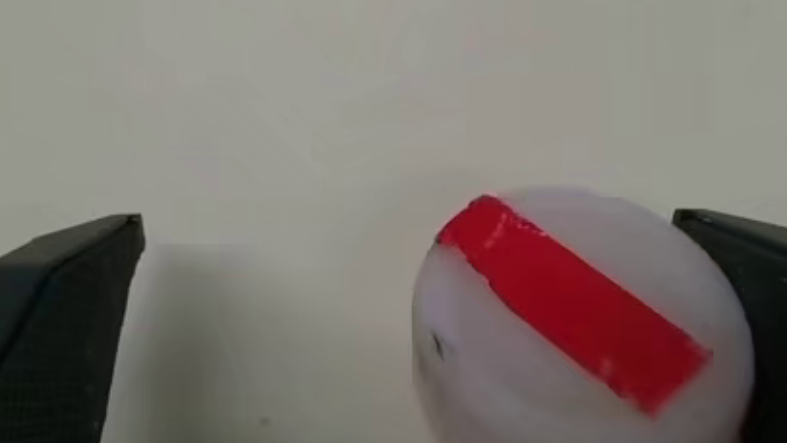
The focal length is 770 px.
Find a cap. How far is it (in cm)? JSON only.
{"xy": [579, 358], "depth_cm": 7.8}
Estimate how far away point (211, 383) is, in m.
0.100
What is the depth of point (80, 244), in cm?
8.2
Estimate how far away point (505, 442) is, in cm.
7.9
